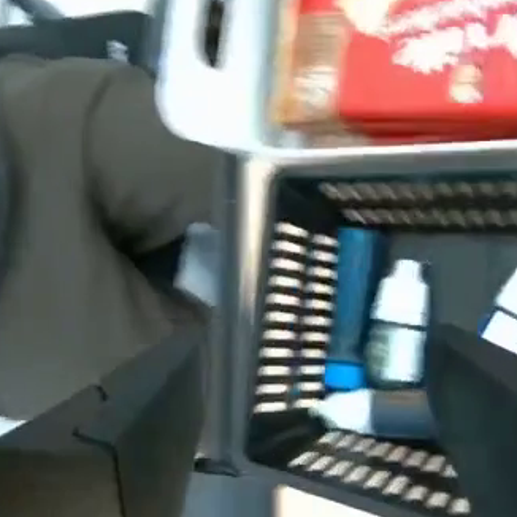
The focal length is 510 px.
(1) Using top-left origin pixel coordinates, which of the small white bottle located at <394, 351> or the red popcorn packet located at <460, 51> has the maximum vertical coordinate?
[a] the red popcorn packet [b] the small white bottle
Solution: b
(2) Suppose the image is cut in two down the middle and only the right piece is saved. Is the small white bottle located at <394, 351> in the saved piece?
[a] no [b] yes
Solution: b
